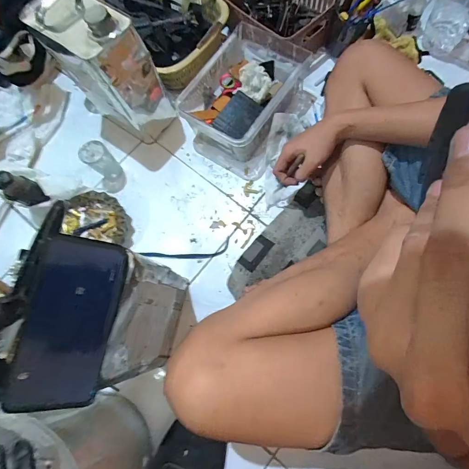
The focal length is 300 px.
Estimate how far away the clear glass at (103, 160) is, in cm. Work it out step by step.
Endpoints: (84, 143), (118, 177)
Real size ≈ 9.8 cm
Apparent size = sqrt((118 - 84)^2 + (177 - 143)^2) = 48 px
Distance from the camera = focal length * real size / apparent size = 300 * 9.8 / 48 = 61.2 cm
